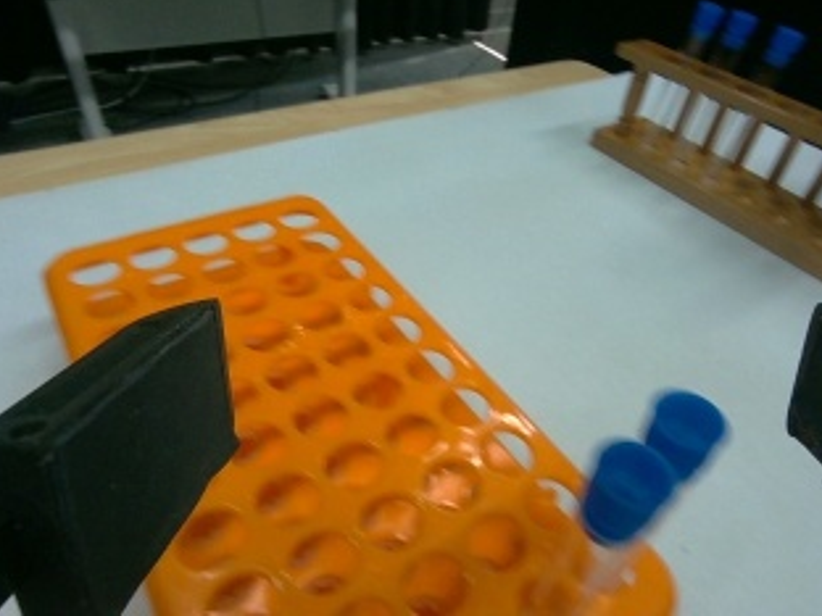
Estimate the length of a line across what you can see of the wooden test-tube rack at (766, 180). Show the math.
Physical size ≈ 8.9 cm
Opposite edges: (745, 233), (799, 104)
Size in the image = sqrt((799 - 745)^2 + (233 - 104)^2) = 140 px
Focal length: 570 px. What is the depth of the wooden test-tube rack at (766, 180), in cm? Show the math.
Depth = focal length * physical size / size in the image = 570 * 8.9 / 140 = 36.2 cm
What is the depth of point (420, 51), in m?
2.454
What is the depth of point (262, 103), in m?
1.880
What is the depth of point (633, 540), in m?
0.118
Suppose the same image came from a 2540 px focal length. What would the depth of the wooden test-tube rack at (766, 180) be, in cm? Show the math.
Depth = focal length * physical size / size in the image = 2540 * 8.9 / 140 = 161.5 cm
